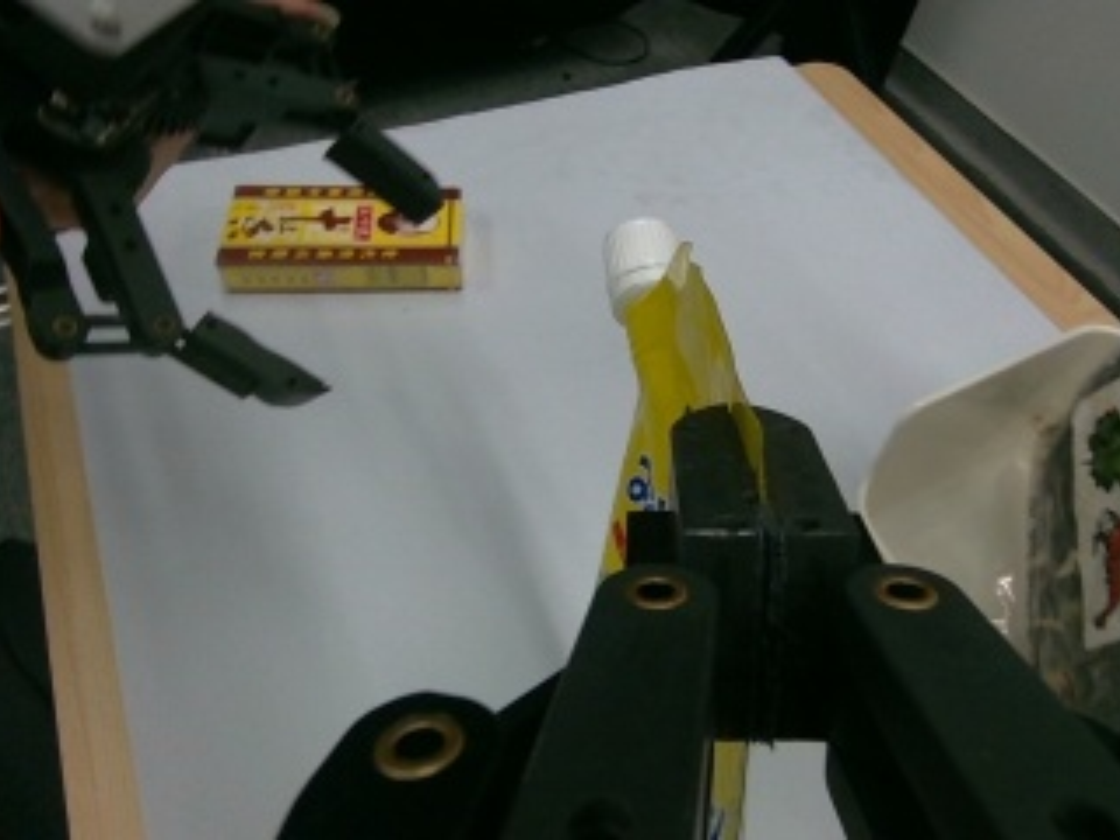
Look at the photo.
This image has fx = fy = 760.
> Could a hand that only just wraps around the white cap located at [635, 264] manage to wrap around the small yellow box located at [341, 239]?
no
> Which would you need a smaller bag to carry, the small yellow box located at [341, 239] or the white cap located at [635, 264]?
the white cap
